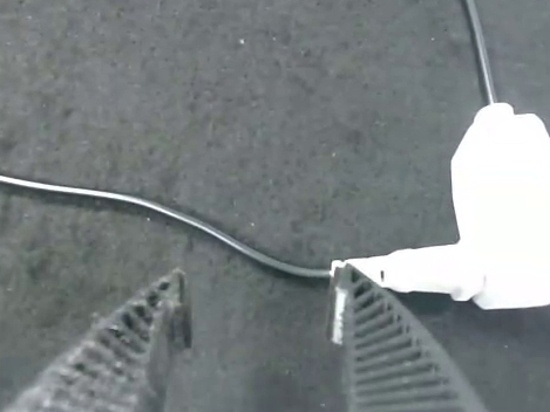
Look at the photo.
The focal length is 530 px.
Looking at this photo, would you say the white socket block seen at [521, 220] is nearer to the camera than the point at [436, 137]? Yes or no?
yes
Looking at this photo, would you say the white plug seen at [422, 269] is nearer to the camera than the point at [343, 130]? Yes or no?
yes
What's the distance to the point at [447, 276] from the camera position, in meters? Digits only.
0.15
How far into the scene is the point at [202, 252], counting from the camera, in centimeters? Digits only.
16
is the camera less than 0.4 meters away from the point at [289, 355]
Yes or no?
yes
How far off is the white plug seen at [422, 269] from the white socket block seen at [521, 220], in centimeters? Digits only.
3
